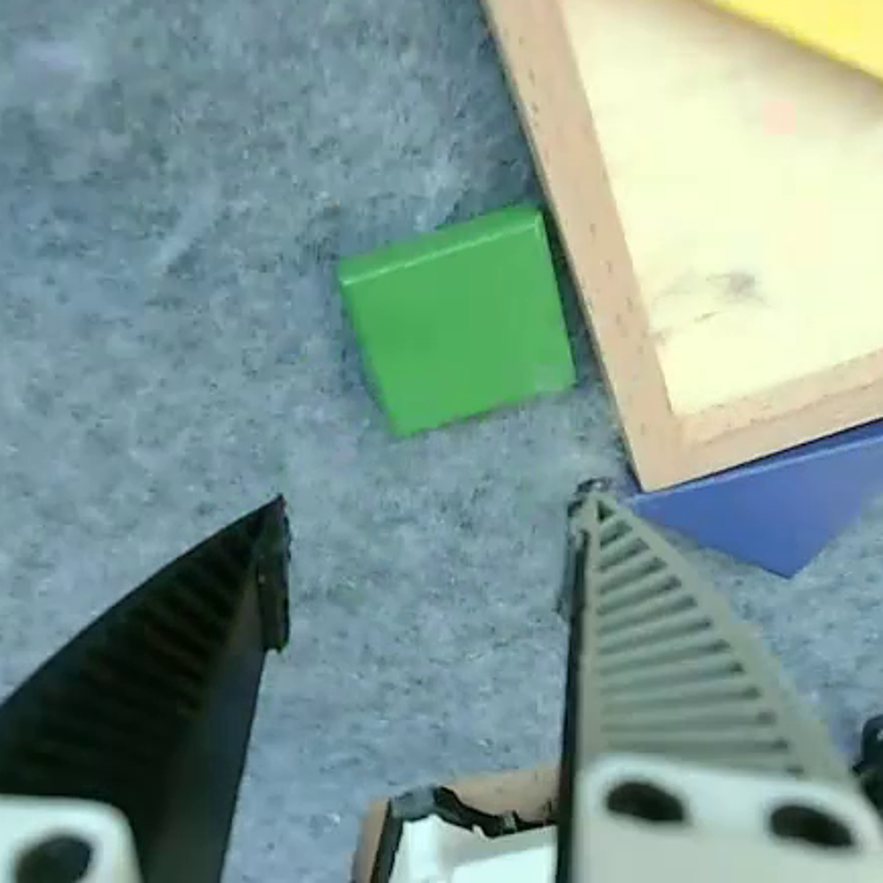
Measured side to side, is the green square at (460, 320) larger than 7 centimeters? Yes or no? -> No.
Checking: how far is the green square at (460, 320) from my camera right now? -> 15.6 centimeters.
